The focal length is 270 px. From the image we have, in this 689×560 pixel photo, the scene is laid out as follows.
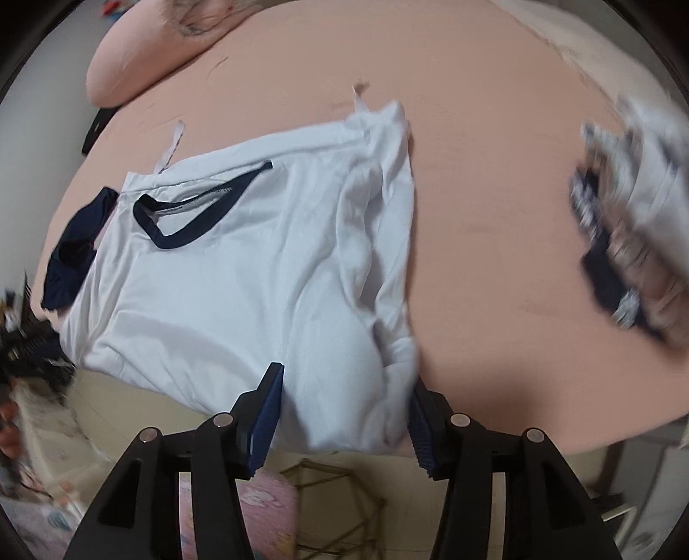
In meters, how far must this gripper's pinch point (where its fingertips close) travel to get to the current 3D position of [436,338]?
0.06

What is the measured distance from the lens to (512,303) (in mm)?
149

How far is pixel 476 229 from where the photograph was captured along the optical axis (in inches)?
6.48

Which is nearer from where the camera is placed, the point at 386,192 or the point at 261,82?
the point at 386,192

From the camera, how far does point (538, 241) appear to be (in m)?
0.15

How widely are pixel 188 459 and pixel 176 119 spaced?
1.660 feet

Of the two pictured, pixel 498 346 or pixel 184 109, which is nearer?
pixel 498 346

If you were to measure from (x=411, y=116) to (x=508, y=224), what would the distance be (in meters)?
0.14

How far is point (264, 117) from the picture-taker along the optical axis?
0.24 metres

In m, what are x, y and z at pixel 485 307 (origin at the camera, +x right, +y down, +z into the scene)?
(0.087, 0.006, 0.151)

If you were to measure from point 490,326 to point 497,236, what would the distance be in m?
0.06

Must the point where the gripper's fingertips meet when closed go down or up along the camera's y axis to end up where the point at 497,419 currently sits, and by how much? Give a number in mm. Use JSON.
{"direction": "down", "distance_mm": 38}

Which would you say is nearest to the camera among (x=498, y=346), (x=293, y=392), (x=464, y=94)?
(x=293, y=392)

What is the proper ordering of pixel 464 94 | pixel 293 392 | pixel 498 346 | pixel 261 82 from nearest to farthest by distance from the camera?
pixel 293 392
pixel 498 346
pixel 464 94
pixel 261 82

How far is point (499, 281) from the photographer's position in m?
0.15

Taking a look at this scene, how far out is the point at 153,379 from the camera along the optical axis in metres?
0.15

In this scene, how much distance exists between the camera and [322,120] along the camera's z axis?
222 millimetres

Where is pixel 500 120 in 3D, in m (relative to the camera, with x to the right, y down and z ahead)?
(0.152, -0.175, 0.186)

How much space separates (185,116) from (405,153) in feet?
1.29

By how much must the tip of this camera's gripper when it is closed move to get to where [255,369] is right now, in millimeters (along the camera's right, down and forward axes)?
(-52, 3, 10)

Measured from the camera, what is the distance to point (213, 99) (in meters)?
0.30

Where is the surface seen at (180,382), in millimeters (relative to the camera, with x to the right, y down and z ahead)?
(-111, 56, 146)

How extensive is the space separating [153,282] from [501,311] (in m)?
0.26

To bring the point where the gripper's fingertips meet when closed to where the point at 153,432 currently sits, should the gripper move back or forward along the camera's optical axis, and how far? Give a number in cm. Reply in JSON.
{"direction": "back", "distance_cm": 6.8}

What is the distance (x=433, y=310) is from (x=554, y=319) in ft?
0.29

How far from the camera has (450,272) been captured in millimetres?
161

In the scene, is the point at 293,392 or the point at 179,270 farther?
the point at 179,270
